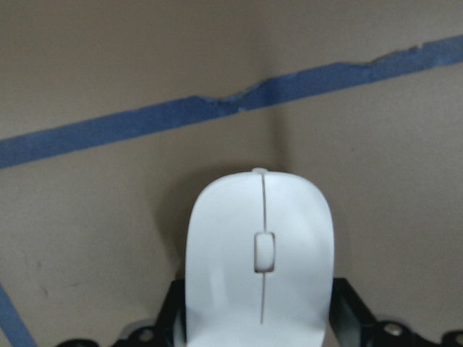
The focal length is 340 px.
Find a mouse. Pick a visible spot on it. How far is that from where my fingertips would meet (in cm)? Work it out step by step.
Where the fingertips would meet: at (257, 294), depth ≈ 16.0 cm
Mouse: at (259, 256), depth ≈ 13.1 cm
Forward = object depth - fingertip depth = 13.1 - 16.0 = -2.9 cm
Right of the fingertips ≈ -0.1 cm
Down from the fingertips ≈ -2.5 cm
Distance = √(forward² + right² + down²) = √((-2.9)² + (-0.1)² + (-2.5)²) = 3.8 cm
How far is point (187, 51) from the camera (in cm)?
12.0
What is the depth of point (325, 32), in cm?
12.3
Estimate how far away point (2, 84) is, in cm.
11.5
